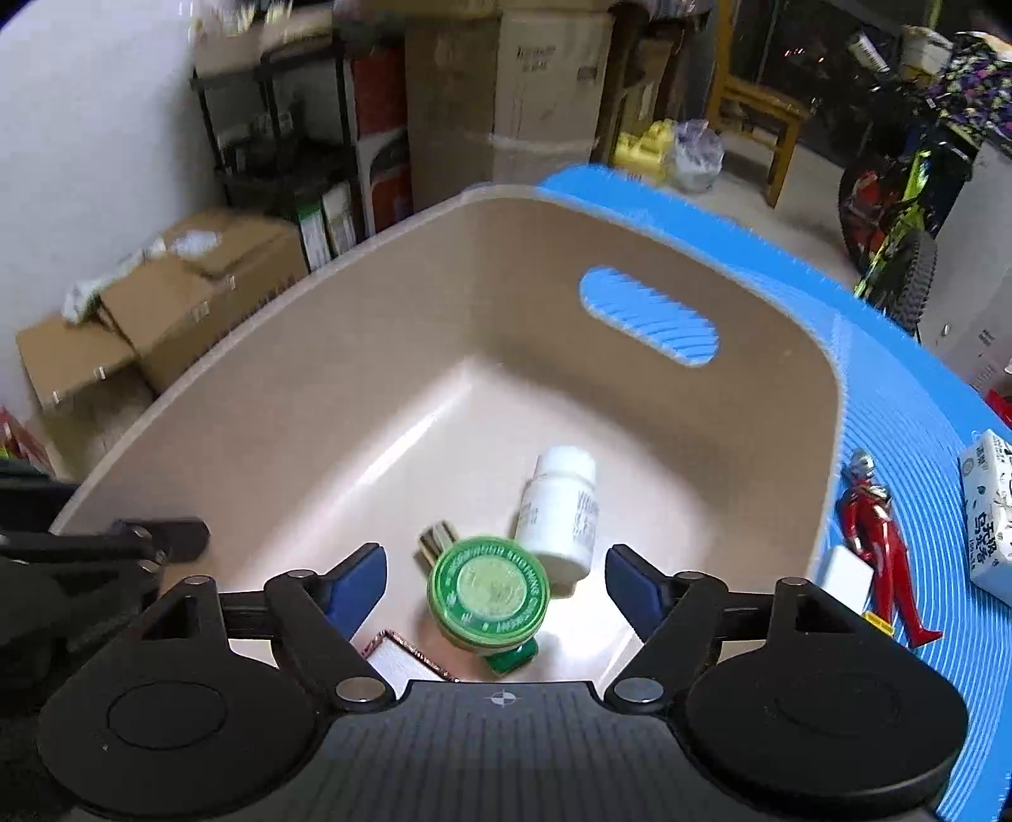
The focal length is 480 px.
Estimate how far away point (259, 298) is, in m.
0.810
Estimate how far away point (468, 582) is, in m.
0.190
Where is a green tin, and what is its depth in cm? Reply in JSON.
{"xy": [487, 591], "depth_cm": 18.8}
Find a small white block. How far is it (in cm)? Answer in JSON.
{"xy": [845, 579], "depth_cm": 21.8}
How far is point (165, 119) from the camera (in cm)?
65.9
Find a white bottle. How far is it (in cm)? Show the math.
Pixel: (560, 513)
Endpoints: (515, 513), (596, 526)
Apparent size = √((596 - 515)² + (526 - 513)²) = 82 px
Physical size ≈ 4.0 cm
Depth = focal length × physical size / apparent size = 480 × 4.0 / 82 = 23.4 cm
